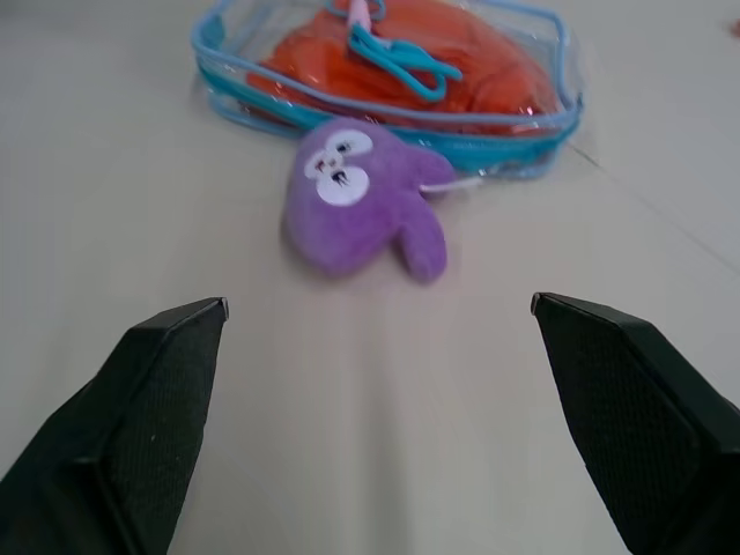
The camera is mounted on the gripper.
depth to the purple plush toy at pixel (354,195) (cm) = 21.1
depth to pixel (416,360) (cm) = 21.4
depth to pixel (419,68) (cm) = 27.0
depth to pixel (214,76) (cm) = 28.1
